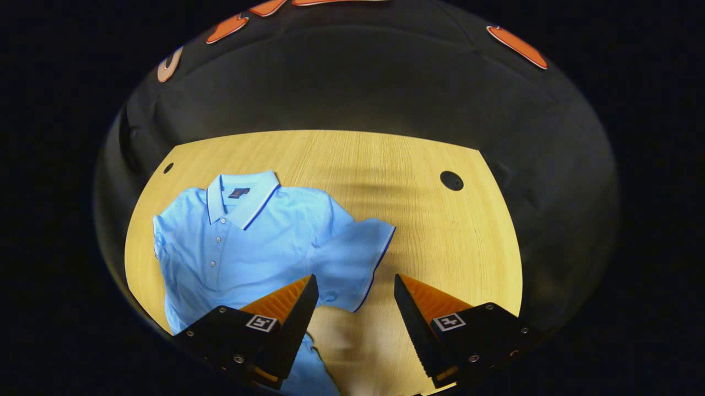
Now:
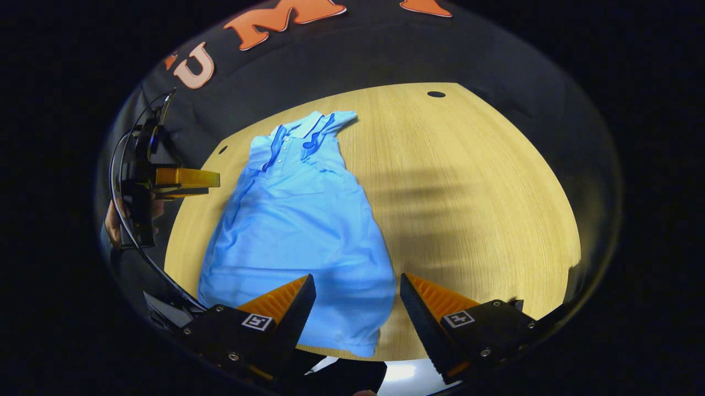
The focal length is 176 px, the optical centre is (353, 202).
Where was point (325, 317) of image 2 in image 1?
out of view
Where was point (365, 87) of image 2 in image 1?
[363, 129]
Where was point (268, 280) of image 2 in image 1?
out of view
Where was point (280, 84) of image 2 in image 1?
[242, 96]
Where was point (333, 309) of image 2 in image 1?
out of view
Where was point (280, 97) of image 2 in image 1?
[241, 114]
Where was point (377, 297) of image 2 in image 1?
out of view
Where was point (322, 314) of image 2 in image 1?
out of view
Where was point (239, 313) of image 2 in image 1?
on the gripper
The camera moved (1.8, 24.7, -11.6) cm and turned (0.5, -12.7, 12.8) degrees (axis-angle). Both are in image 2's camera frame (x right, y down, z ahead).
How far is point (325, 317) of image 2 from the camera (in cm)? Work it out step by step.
Same point in image 1: out of view, so can't triangulate
Depth ≈ 15.6 cm
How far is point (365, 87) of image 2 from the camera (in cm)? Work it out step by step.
Same point in image 1: (363, 129)
Lens distortion: too large to triangulate
Depth ≈ 47.1 cm
